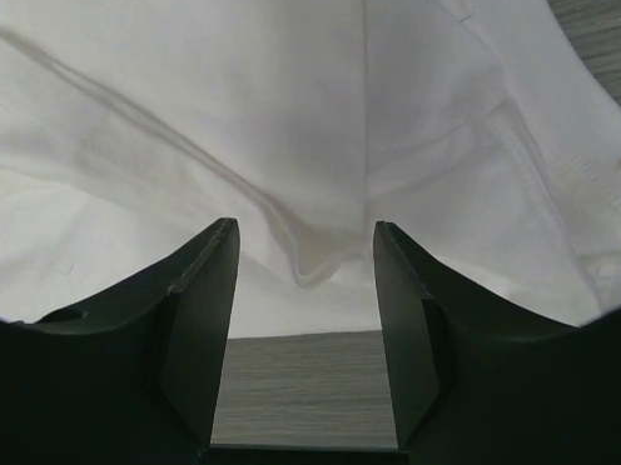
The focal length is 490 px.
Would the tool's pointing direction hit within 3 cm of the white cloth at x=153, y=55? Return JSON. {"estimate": false}
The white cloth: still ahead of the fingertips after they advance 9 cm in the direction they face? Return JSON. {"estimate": false}
